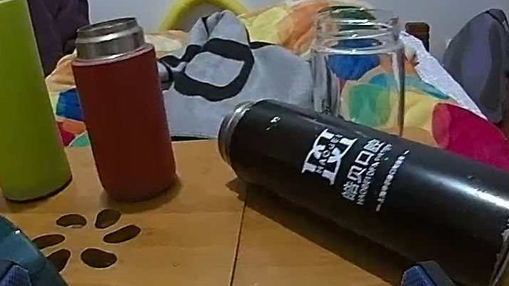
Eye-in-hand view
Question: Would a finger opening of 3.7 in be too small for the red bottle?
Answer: No

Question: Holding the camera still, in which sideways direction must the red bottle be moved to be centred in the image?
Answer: Right

